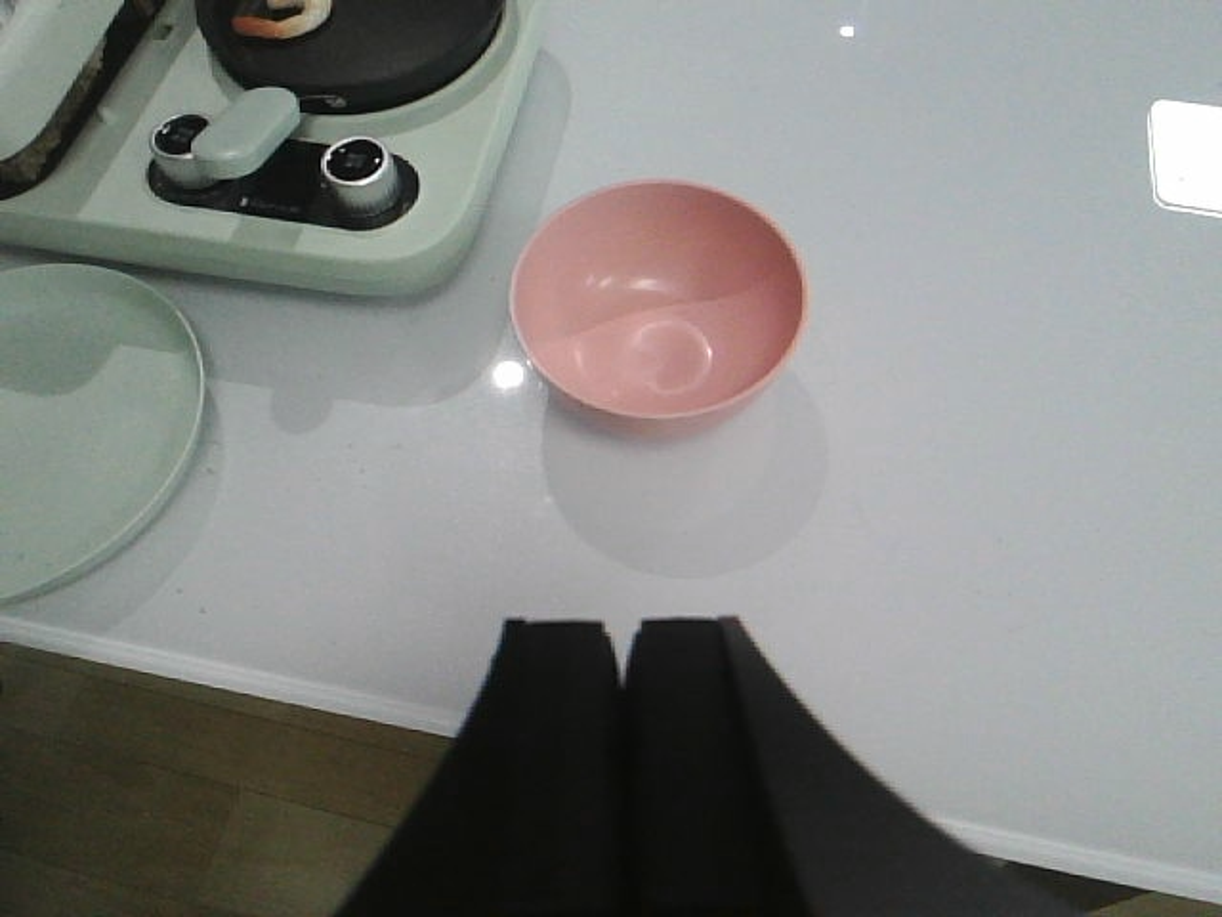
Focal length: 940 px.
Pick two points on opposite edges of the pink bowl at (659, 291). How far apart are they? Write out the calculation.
Physical size: about 13.1 cm
Edge pixels: (512, 298), (804, 298)
Size in pixels = 804 - 512 = 292 px
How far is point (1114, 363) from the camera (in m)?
0.46
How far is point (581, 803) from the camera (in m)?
0.08
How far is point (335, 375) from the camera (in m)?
0.47
